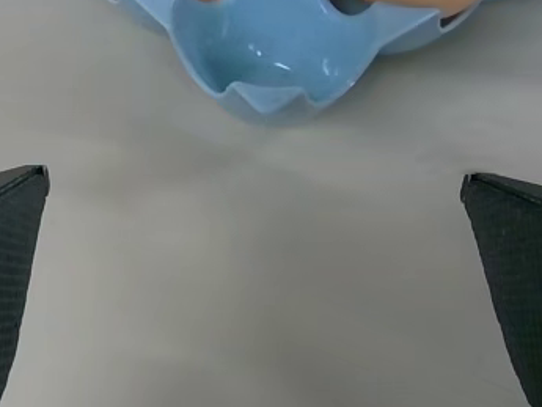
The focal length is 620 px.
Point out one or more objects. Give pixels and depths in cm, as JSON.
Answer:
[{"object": "light blue egg carton", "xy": [285, 62], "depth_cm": 15.5}]

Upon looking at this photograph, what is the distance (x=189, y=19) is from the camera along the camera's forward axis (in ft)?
0.485

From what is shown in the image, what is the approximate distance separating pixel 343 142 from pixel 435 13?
3.7 cm

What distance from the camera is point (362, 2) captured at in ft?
0.506

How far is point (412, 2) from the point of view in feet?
0.478

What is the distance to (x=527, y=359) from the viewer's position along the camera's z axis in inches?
3.50

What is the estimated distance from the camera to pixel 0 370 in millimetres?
78

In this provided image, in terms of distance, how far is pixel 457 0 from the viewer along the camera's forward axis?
0.477 feet

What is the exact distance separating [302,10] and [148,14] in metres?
0.038

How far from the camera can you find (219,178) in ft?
0.470

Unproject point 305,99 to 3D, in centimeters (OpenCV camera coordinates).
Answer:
(0.7, -2.3, 13.5)

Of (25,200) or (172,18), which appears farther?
(172,18)

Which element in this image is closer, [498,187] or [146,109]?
[498,187]

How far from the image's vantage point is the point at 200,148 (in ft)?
0.490

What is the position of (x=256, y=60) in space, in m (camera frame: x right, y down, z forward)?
(-0.004, -0.036, 0.156)

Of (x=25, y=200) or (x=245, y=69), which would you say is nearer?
(x=25, y=200)

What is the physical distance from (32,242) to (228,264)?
45 millimetres

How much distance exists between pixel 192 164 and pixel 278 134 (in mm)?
23
